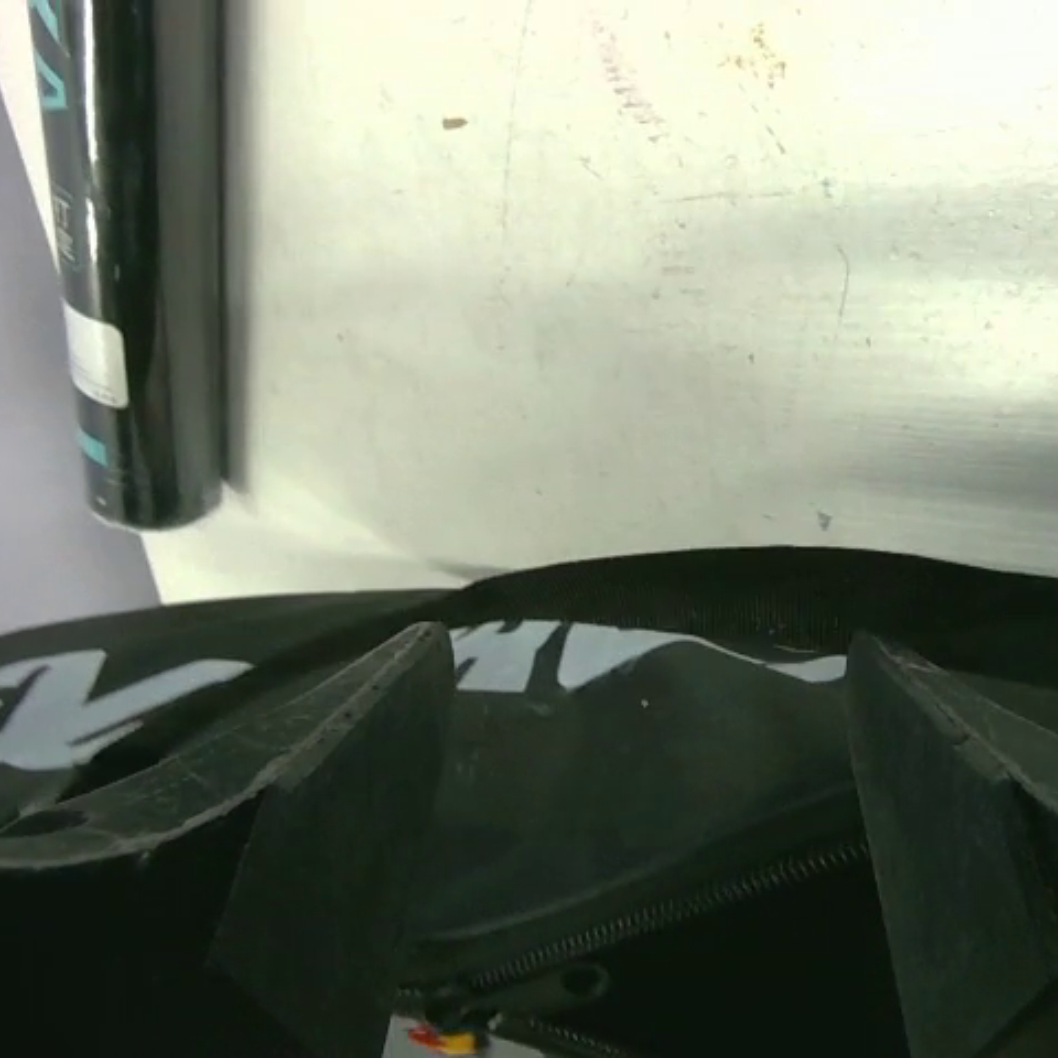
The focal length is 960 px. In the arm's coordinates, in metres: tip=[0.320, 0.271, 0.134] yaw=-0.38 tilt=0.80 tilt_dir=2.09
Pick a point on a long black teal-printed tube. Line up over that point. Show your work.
Long black teal-printed tube: pixel (131, 78)
Going straight down, the gripper lands at: (977, 439)
Gap right in the image ≈ -0.324 m
Gap up in the image ≈ 0.088 m
Image right, in the arm's axes = (cos(yaw), sin(yaw)) = (cos(-0.38), sin(-0.38)) = (0.929, -0.371)
Image up, in the arm's axes = (-sin(yaw), cos(yaw)) = (0.371, 0.929)
Move = gap right * image right + gap up * image up = -0.324 * (0.929, -0.371) + 0.088 * (0.371, 0.929) = (-0.268, 0.202) m
Goal = tip + move = (0.320, 0.271) + (-0.268, 0.202) = (0.052, 0.473) m
Length of the move = sqrt((-0.268)^2 + 0.202^2) = 0.336 m
Lined up already (within 0.02 m)? 0.336 >= 0.02, so no
